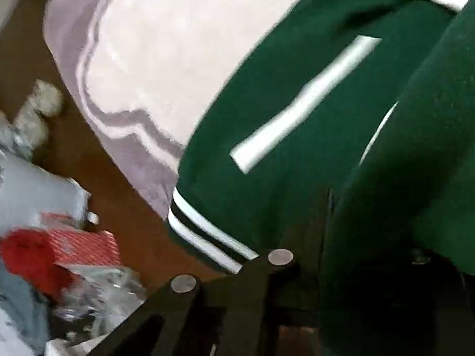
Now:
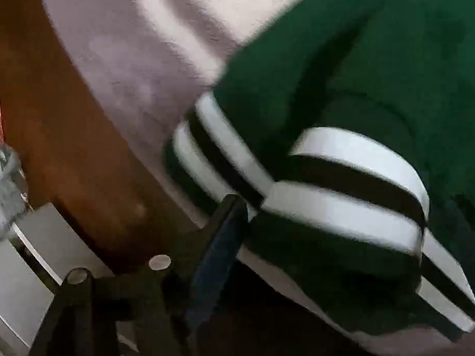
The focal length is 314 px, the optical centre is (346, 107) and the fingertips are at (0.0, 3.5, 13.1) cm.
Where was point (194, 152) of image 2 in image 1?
[181, 226]
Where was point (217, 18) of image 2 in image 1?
[177, 141]
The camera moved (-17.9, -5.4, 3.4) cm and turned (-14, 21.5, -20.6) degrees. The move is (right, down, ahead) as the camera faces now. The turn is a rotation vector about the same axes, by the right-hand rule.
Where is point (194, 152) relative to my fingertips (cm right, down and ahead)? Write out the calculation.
In image 1: (181, 226)
Lens distortion: too large to triangulate
Estimated depth ≈ 14.5 cm
Right of the camera ≈ -7.7 cm
Down from the camera ≈ 2.3 cm
From the fingertips = (right, down, depth) - fingertips = (-7.7, 2.3, 14.5) - (0.0, 3.5, 13.1) = (-7.7, -1.2, 1.4) cm
Between the fingers? no
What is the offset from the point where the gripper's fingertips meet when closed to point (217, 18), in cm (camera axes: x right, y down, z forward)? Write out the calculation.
In image 1: (177, 141)
Lens distortion: too large to triangulate
Estimated depth ≈ 16.2 cm
Right of the camera ≈ -7.3 cm
Down from the camera ≈ -5.0 cm
From the fingertips = (right, down, depth) - fingertips = (-7.3, -5.0, 16.2) - (0.0, 3.5, 13.1) = (-7.3, -8.5, 3.1) cm
Between the fingers? no
